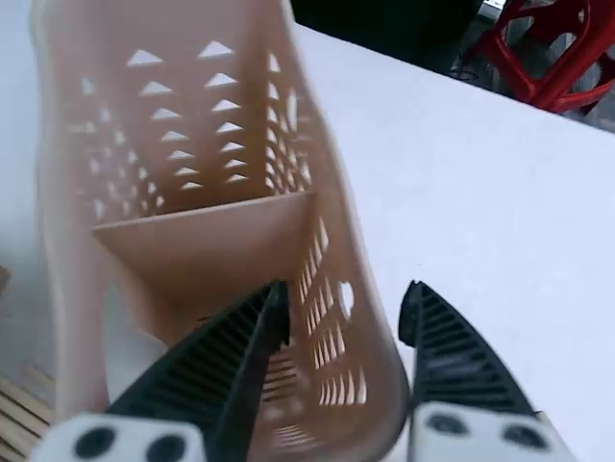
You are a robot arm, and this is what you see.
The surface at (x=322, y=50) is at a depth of 34.9 centimetres.
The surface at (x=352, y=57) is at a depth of 35.1 centimetres.
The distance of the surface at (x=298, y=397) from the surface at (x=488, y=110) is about 26.5 centimetres.
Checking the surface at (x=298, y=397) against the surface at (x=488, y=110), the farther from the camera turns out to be the surface at (x=488, y=110).
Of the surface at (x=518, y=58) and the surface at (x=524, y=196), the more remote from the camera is the surface at (x=518, y=58).
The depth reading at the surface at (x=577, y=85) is 131.6 centimetres.
